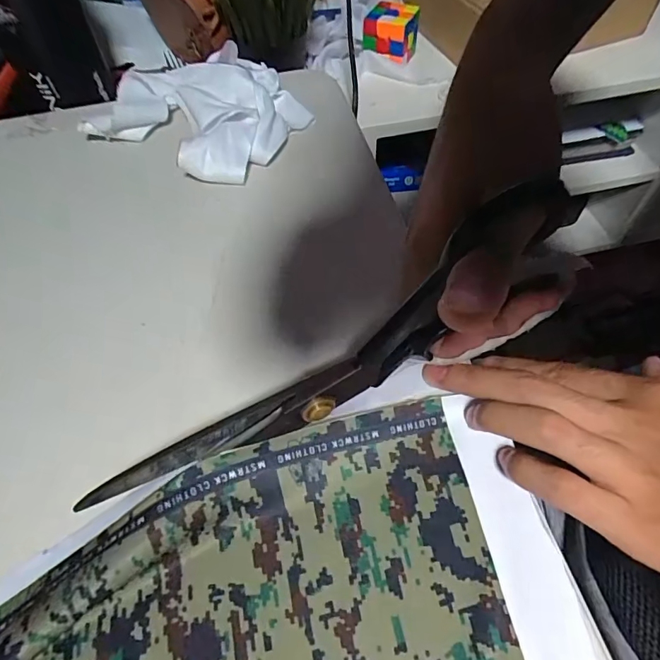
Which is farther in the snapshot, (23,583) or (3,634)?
(23,583)

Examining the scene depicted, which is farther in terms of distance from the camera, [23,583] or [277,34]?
[277,34]

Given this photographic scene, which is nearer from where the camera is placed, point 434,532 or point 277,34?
point 434,532

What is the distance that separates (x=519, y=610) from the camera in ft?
0.597

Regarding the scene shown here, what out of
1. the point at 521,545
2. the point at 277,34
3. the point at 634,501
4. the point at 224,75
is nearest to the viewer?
the point at 634,501

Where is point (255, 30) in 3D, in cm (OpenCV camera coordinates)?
(-7.8, -31.4, 47.7)

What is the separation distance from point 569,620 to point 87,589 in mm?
190

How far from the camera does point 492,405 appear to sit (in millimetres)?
203

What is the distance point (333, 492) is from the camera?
211 millimetres

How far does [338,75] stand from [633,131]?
1.588 ft

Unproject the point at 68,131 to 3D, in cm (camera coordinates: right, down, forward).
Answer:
(-21.0, -16.0, 36.7)

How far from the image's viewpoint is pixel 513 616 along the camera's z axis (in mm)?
181

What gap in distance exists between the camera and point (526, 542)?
195 mm

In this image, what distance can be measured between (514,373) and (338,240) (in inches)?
5.64

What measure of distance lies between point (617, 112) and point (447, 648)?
81.3 centimetres

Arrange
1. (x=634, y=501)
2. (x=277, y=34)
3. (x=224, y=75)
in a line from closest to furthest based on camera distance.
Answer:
(x=634, y=501) < (x=224, y=75) < (x=277, y=34)

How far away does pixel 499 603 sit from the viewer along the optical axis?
0.600ft

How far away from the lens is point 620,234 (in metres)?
0.824

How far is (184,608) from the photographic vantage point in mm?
190

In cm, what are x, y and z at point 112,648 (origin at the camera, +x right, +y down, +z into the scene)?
(-8.8, 12.9, 18.4)

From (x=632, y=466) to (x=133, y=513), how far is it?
0.203 meters

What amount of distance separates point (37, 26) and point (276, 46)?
23.0 centimetres

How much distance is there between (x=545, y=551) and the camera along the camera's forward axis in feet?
0.632
